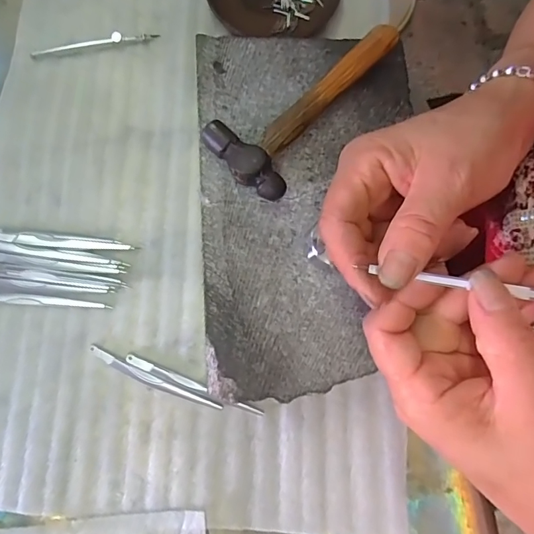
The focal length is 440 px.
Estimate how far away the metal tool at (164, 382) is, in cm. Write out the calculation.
Edge pixels: (90, 350), (221, 409)
True size parallel to the image plane: about 10.2 cm
Apparent size = sqrt((221 - 90)^2 + (409 - 350)^2) = 144 px
Distance from the camera = focal length * true size / apparent size = 440 * 10.2 / 144 = 31.2 cm
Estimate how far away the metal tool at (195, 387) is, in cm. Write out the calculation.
Edge pixels: (126, 357), (263, 415)
True size parallel to the image plane: about 10.6 cm
Apparent size = sqrt((263 - 126)^2 + (415 - 357)^2) = 149 px
Distance from the camera = focal length * true size / apparent size = 440 * 10.6 / 149 = 31.3 cm
